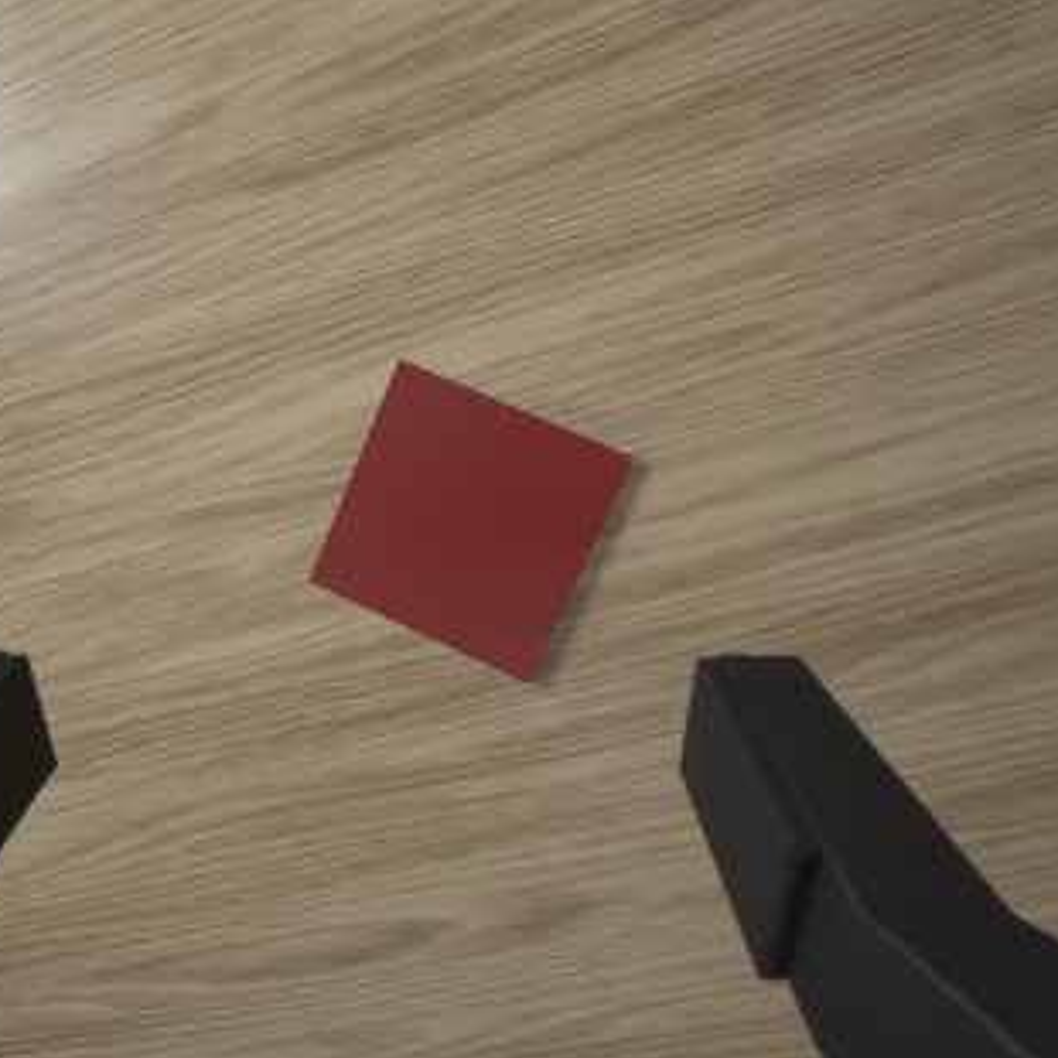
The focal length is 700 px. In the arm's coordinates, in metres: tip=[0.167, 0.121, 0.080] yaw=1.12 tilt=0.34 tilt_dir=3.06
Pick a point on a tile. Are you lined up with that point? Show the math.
Tile: at (469, 520)
Where the gripper would land: (464, 542)
Gap right in the image ≈ 0.001 m
Gap up in the image ≈ 0.006 m
Image right, in the arm's axes = (cos(yaw), sin(yaw)) = (cos(1.12), sin(1.12)) = (0.436, 0.900)
Image up, in the arm's axes = (-sin(yaw), cos(yaw)) = (-0.900, 0.436)
Move = gap right × image right + gap up × image up = 0.001 × (0.436, 0.900) + 0.006 × (-0.900, 0.436) = (-0.005, 0.004) m
New position = tip + move = (0.167, 0.121) + (-0.005, 0.004) = (0.162, 0.125) m
Distance to move = √((-0.005)² + 0.004²) = 0.006 m
Lined up (within 0.02 m)? 0.006 < 0.02, so yes
